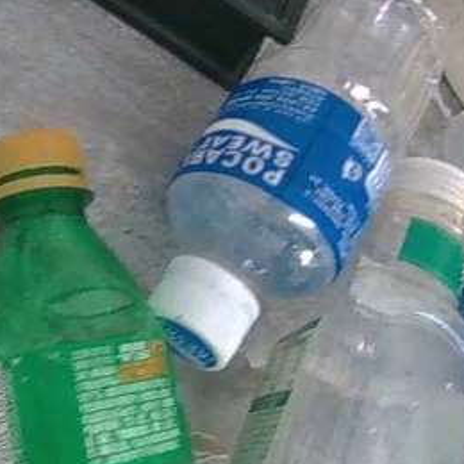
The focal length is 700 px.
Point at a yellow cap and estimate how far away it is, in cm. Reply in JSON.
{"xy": [36, 159], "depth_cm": 20.0}
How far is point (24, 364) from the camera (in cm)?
16.7
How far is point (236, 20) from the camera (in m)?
0.261
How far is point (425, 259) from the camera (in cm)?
23.4
